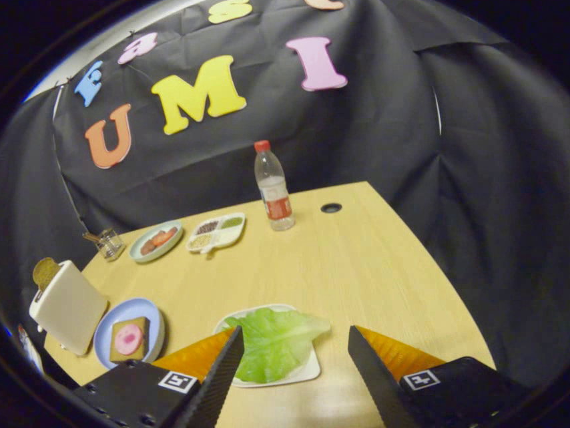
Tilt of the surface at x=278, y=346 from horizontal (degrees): 3
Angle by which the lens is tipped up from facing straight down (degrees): 64
